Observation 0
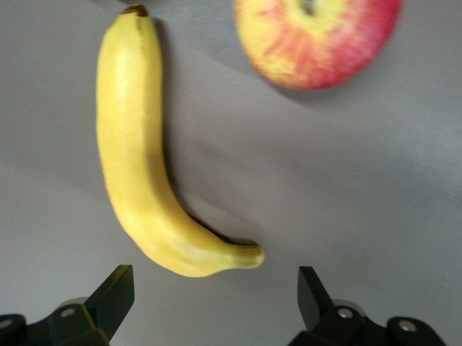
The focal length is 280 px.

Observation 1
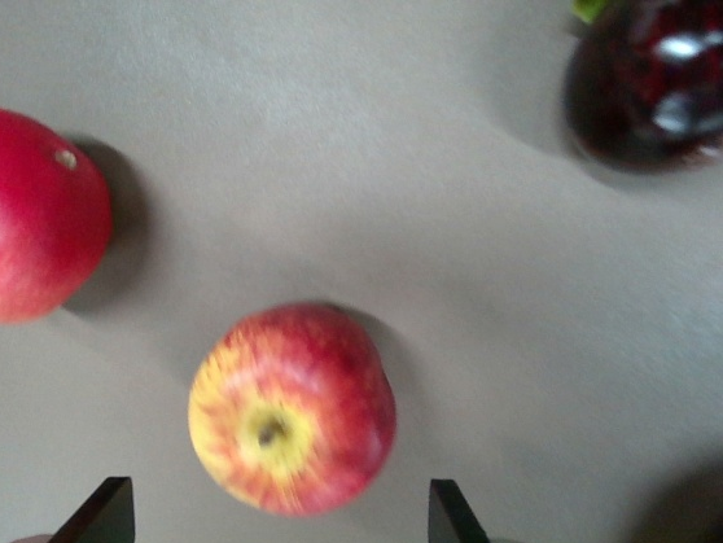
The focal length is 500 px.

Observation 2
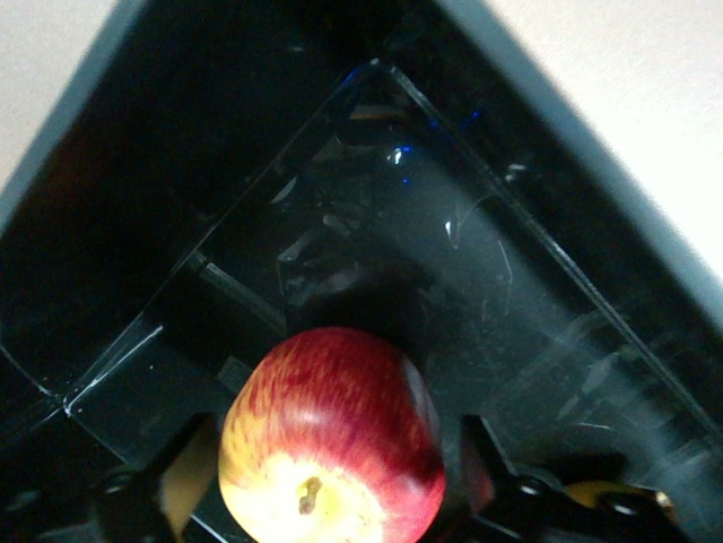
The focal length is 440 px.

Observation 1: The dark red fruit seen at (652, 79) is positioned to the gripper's right.
